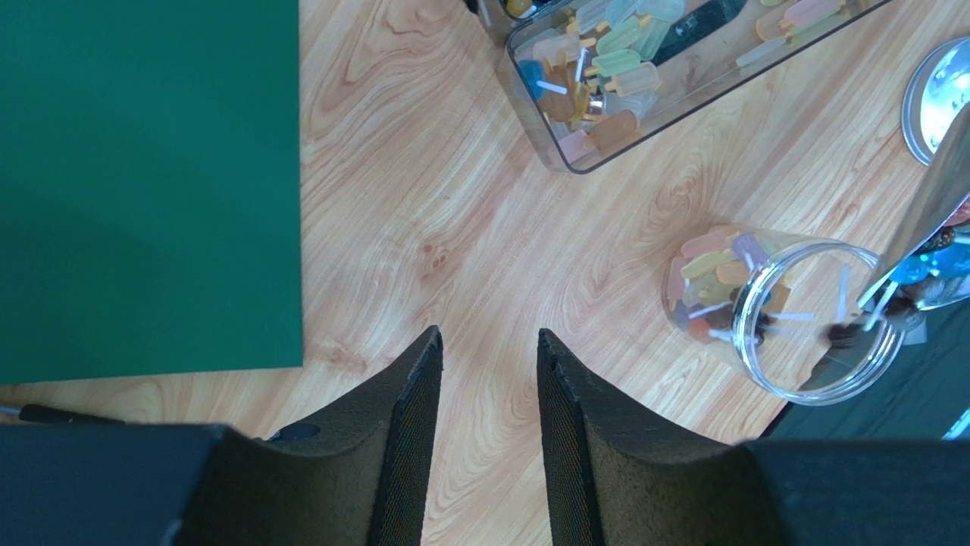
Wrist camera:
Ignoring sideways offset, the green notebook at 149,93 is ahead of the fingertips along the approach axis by 6.7 inches.
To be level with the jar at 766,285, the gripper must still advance 2.8 inches.
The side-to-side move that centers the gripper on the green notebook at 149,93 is 7.6 inches left.
